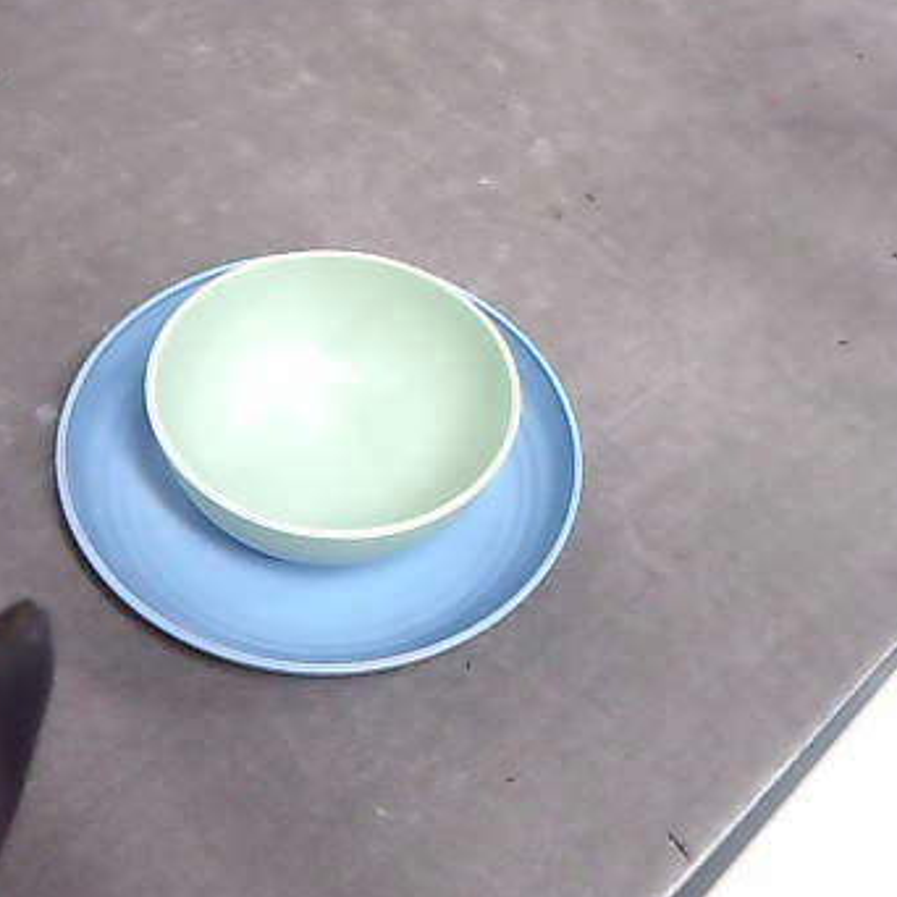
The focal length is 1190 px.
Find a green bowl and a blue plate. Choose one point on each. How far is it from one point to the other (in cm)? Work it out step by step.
Green bowl: at (334, 399), depth: about 50.5 cm
Blue plate: at (253, 609), depth: about 43.3 cm
Gap across the image: about 7.5 cm
Depth gap = 50.5 - 43.3 = 7.2 cm
Straight-line distance = sqrt(gap across the image^2 + depth gap^2) = sqrt(7.5^2 + 7.2^2) = 10.4 cm
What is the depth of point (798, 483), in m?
0.52
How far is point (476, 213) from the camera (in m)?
0.60
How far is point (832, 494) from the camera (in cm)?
51.7
